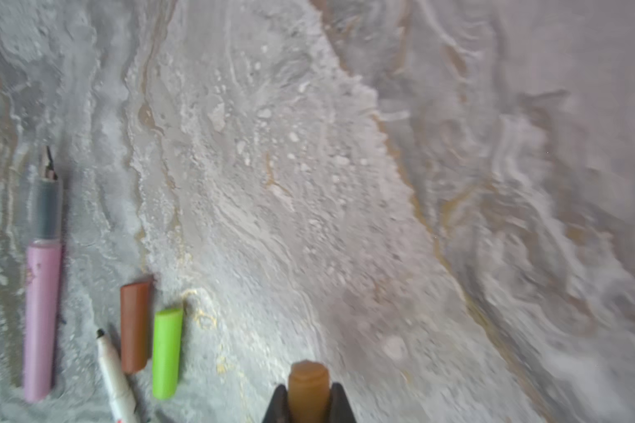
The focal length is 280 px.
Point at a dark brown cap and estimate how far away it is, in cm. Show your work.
Pixel: (134, 326)
Edge pixels: (135, 283), (135, 372)
Size in the image = 372 - 283 = 89 px
Real size ≈ 4.2 cm
Depth = focal length * real size / size in the image = 280 * 4.2 / 89 = 13.2 cm
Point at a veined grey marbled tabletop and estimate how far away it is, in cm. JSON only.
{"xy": [339, 171], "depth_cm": 12.0}
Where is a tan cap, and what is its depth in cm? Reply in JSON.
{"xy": [309, 376], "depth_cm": 8.0}
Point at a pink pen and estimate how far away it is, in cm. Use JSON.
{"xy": [41, 317], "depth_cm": 13.7}
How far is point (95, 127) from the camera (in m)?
0.130
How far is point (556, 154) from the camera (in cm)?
11.0
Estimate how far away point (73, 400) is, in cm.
15.2
